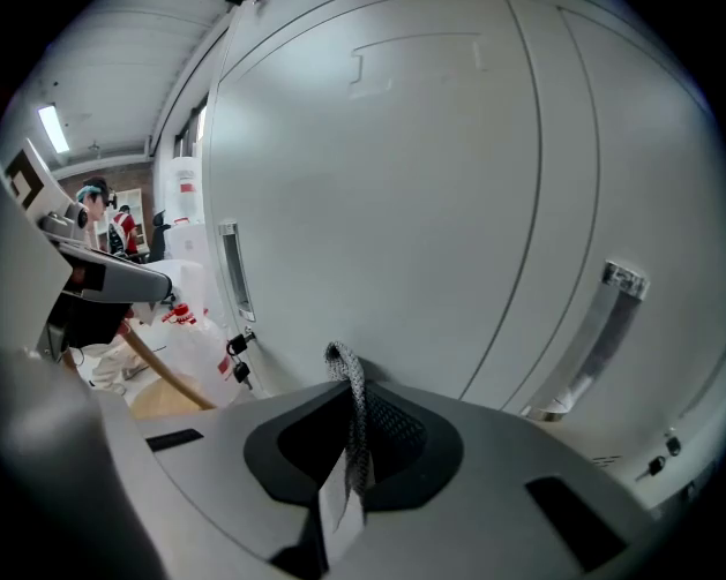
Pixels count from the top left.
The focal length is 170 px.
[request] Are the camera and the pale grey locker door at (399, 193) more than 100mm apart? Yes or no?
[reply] no
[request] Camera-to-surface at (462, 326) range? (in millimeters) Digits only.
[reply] 81
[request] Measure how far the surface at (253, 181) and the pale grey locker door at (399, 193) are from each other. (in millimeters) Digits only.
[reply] 111
